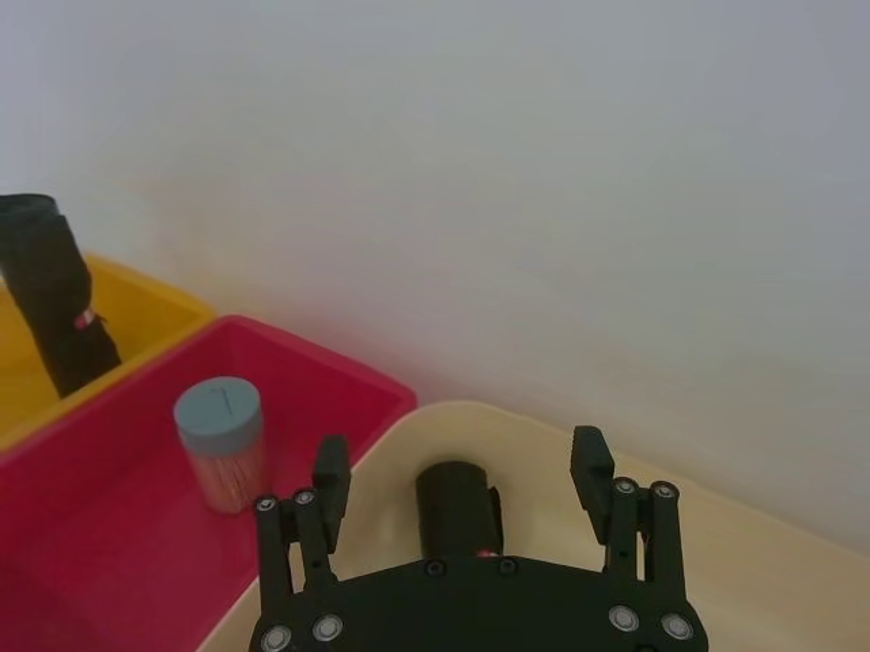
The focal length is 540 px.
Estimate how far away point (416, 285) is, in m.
0.401
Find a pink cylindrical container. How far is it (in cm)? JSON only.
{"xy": [219, 414], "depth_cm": 31.4}
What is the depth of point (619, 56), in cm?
24.6
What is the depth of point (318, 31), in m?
0.332
